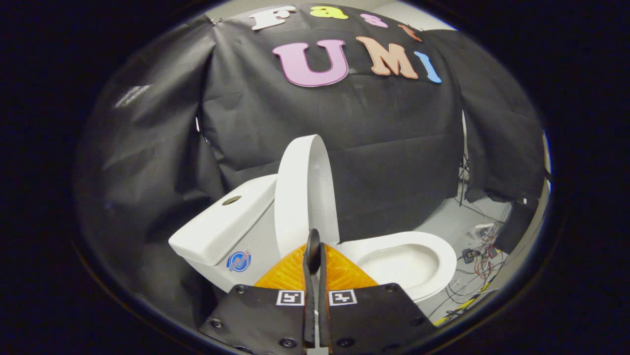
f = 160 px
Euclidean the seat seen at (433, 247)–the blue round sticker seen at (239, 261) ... 48.8 cm.
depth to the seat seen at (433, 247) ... 35.1 cm.
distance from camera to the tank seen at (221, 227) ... 18.5 cm.
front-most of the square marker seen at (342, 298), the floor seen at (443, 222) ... The square marker.
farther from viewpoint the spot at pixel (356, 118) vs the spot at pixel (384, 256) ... The spot at pixel (356, 118).
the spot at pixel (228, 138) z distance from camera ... 53.2 cm.
